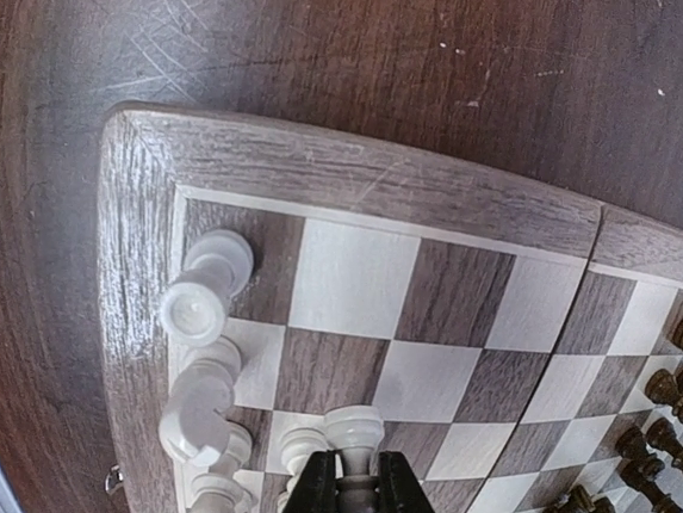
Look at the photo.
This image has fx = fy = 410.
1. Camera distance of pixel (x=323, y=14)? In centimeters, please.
10.3
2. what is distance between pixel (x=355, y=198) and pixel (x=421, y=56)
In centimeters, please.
5.2
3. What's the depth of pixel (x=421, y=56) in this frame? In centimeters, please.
11.0
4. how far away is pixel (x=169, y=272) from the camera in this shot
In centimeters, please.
9.9
